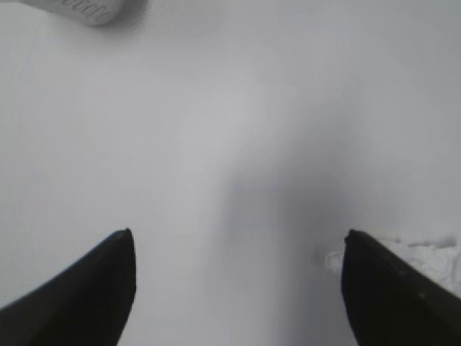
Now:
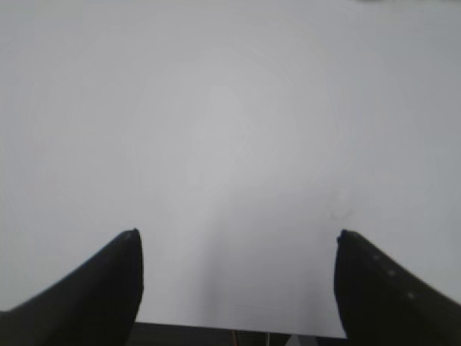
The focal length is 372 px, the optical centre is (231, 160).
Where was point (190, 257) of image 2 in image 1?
out of view
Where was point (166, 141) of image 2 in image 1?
out of view
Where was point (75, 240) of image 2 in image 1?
out of view
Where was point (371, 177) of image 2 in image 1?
out of view
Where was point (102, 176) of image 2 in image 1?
out of view
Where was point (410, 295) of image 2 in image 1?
on the gripper
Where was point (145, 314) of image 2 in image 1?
out of view
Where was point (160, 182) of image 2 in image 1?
out of view
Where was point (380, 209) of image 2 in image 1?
out of view
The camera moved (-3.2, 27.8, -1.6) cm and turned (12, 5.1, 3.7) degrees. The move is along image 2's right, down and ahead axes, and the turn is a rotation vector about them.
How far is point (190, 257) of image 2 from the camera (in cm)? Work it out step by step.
Same point in image 1: out of view, so can't triangulate
Depth by eye ~ 28.1 cm
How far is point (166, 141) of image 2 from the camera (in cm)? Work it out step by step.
Same point in image 1: out of view, so can't triangulate
Depth by eye ~ 29.5 cm
